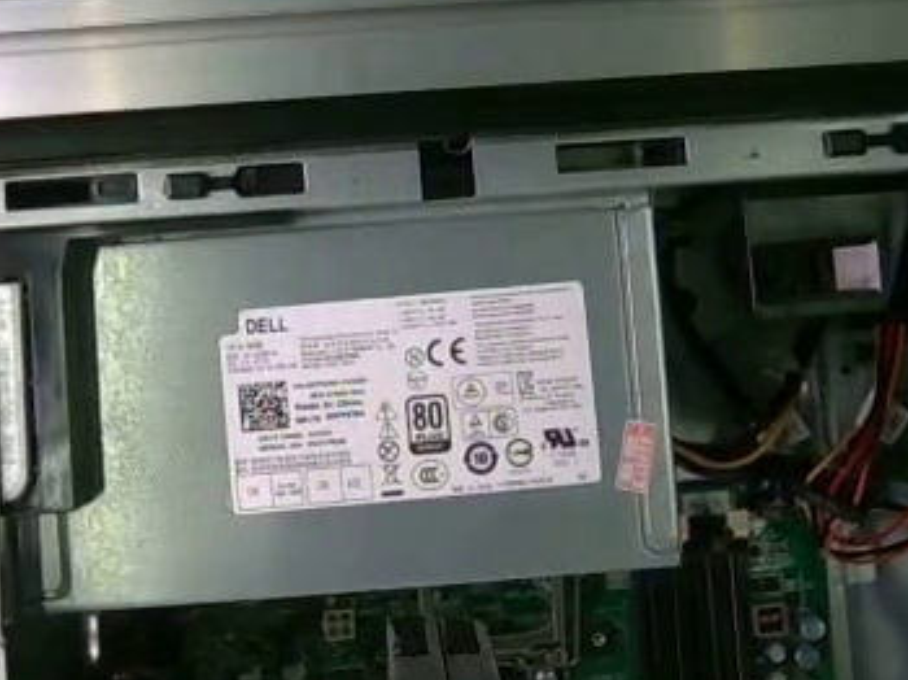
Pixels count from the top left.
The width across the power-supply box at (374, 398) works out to 76 mm.
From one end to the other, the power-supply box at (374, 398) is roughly 118 mm.
